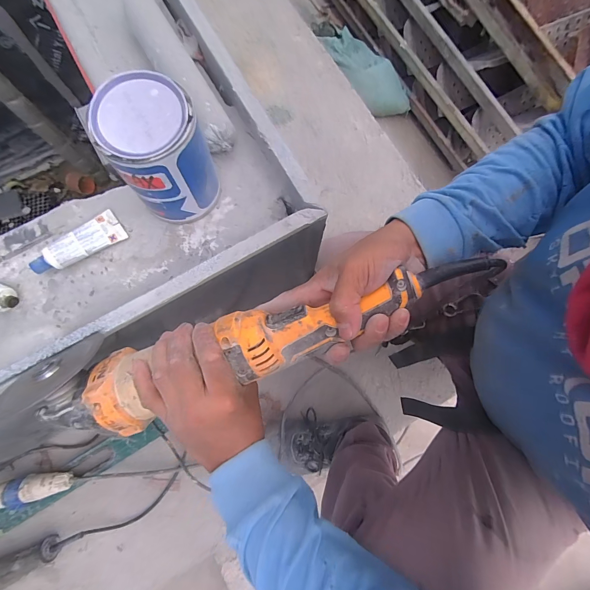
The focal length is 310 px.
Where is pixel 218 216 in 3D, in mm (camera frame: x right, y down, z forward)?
(-101, -104, 409)

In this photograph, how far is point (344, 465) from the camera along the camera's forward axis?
1.647 ft

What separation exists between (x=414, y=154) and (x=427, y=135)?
110 millimetres

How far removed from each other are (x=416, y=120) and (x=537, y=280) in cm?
180.9

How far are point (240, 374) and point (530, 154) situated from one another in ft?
1.099

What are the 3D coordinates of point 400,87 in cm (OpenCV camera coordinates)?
(57.0, -112.4, 167.7)

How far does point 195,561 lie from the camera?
0.704 meters

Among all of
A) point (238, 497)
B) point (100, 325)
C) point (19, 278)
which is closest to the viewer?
point (238, 497)

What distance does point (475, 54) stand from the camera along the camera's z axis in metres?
1.488

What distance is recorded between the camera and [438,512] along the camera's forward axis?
32.7cm

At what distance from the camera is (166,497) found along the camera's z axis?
70.9 centimetres

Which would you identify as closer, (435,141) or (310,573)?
(310,573)

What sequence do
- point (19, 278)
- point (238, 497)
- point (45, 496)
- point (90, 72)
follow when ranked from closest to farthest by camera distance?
point (238, 497)
point (19, 278)
point (90, 72)
point (45, 496)

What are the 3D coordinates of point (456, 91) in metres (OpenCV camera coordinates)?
(0.787, -0.994, 1.512)

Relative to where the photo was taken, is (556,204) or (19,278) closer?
(556,204)

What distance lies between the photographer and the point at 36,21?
1.157 m

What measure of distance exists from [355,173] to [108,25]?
0.621 metres

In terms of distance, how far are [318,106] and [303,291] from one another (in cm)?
84.7

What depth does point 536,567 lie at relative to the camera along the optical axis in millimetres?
293

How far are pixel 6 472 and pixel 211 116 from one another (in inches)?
35.33

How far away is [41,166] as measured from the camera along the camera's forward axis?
1.674 metres

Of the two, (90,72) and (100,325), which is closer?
(100,325)

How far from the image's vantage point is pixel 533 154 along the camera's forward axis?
29.0 centimetres
